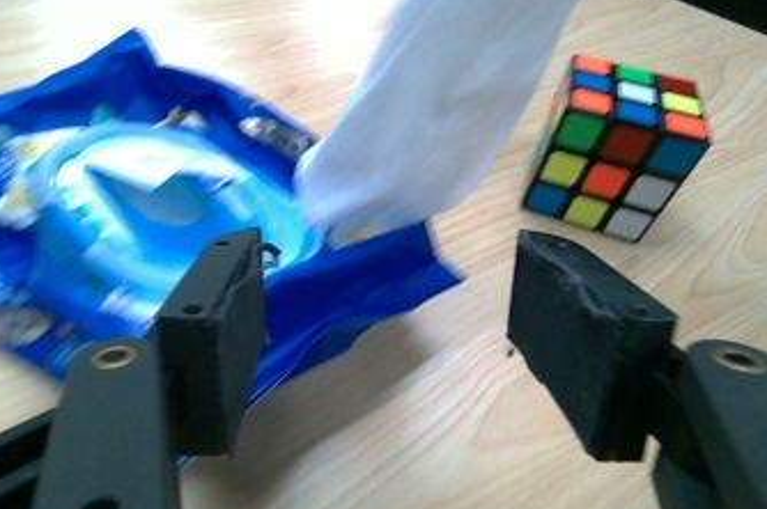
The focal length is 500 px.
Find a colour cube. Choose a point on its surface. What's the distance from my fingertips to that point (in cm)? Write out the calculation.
Where the fingertips would meet: pixel (383, 268), depth ≈ 11.2 cm
Colour cube: pixel (621, 147), depth ≈ 20.4 cm
Forward = object depth - fingertip depth = 20.4 - 11.2 = 9.2 cm
Right of the fingertips ≈ 10.6 cm
Down from the fingertips ≈ -4.8 cm
Straight-line distance = √(forward² + right² + down²) = √(9.2² + 10.6² + (-4.8)²) = 14.8 cm
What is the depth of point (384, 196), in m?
0.15
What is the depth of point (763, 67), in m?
0.39
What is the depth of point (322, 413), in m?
0.16
